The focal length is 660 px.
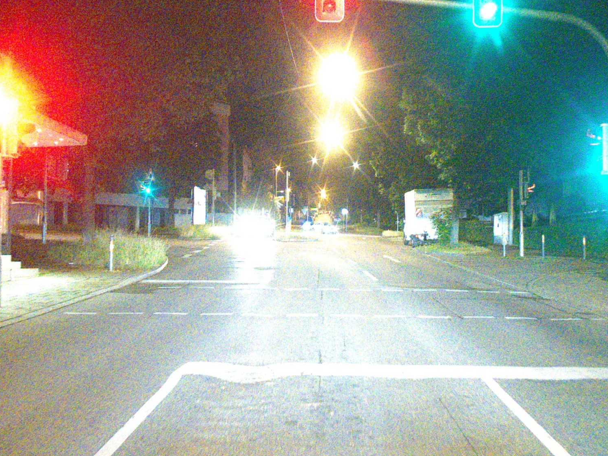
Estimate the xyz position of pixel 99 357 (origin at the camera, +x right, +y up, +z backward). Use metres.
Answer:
(-2.23, -1.34, -7.34)

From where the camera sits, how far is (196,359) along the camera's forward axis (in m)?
7.09

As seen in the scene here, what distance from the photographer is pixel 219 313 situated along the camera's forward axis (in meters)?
10.5

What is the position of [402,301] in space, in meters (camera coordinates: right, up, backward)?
(1.87, -1.32, -12.39)

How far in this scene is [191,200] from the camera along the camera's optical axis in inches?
2253

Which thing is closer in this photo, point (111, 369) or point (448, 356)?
point (111, 369)

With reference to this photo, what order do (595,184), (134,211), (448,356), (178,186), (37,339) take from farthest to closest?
(134,211)
(178,186)
(595,184)
(37,339)
(448,356)

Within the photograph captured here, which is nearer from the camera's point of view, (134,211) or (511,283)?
(511,283)

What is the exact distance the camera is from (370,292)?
13.8 meters

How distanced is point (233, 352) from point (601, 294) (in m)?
8.78

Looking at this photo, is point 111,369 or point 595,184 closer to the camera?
point 111,369

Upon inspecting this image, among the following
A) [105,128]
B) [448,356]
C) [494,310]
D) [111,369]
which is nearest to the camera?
[111,369]

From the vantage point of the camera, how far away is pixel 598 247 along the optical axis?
29.9 m

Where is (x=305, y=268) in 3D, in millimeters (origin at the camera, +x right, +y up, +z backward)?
(51, -1163, -19712)

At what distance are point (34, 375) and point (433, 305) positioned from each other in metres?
7.08

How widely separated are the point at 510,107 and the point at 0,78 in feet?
85.8

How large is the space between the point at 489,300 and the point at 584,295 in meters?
2.10

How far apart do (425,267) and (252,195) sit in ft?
196

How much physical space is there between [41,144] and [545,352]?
12256mm

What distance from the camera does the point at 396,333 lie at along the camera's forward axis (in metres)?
8.84

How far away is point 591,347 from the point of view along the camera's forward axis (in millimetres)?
7863

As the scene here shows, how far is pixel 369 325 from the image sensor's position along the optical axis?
9462 millimetres

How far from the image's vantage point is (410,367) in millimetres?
6714
